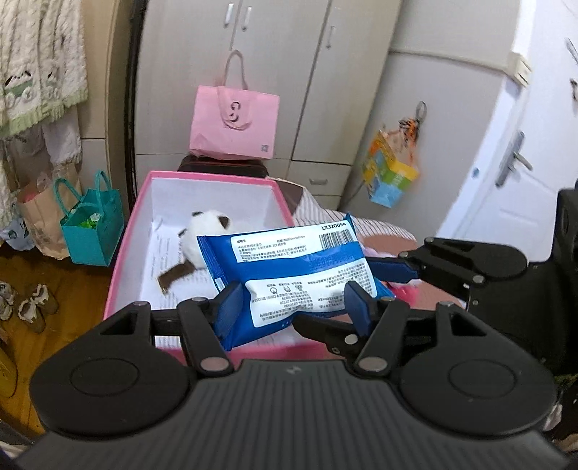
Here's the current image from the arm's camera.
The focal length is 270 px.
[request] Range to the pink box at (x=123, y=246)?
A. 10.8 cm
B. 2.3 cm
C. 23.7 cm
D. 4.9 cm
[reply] C
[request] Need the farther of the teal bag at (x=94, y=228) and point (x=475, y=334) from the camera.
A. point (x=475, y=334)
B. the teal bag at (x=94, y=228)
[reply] B
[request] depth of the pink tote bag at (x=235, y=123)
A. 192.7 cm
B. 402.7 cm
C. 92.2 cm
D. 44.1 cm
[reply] C
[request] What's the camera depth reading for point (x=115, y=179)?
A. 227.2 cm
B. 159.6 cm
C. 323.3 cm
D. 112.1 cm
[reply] D
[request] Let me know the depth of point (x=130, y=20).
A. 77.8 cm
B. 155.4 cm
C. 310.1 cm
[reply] A
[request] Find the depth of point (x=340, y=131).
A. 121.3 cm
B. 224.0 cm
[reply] A
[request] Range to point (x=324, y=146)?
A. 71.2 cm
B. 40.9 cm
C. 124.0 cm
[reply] C
